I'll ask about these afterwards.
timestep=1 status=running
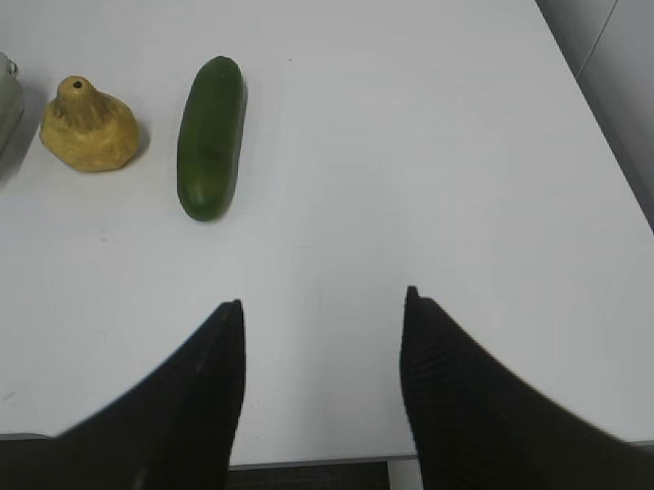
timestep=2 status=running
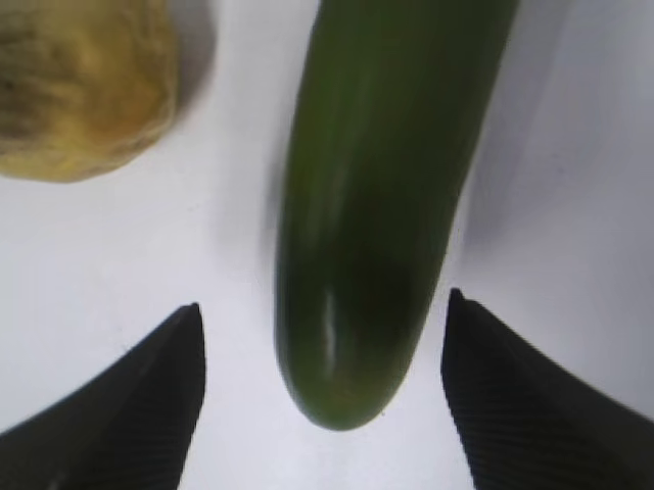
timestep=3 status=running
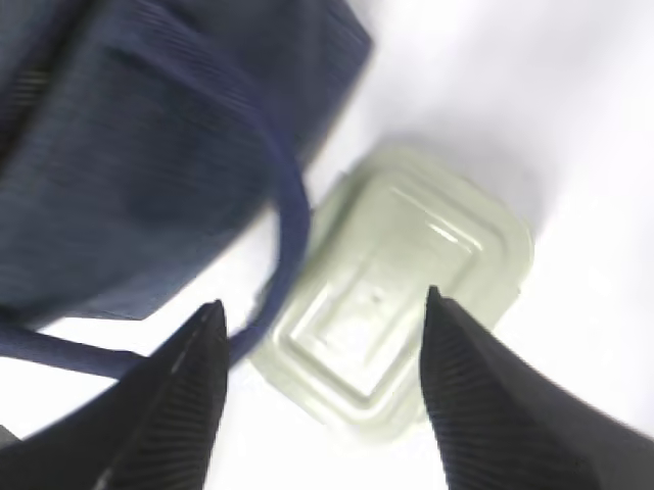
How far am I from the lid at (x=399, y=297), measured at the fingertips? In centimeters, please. Around 13.2 centimeters, I'd say.
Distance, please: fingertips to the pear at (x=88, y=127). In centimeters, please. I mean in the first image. It's 34.2 centimeters.
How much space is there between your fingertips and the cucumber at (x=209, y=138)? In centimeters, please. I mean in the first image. Close to 31.9 centimeters.
